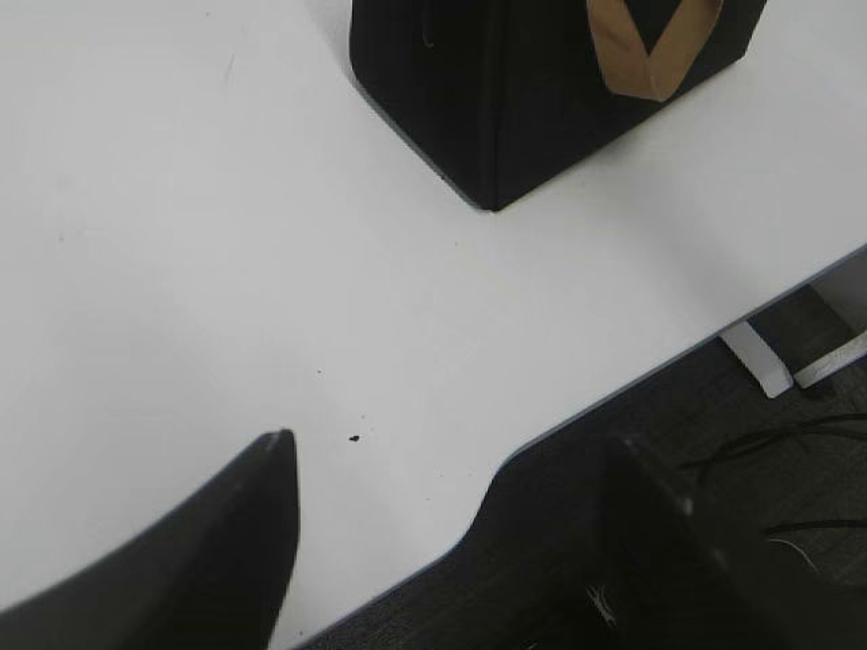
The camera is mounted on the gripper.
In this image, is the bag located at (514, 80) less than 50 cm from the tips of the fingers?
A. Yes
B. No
A. Yes
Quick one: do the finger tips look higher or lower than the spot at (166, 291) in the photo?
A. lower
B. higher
A. lower
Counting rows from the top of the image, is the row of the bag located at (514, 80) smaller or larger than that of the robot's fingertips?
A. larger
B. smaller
B. smaller
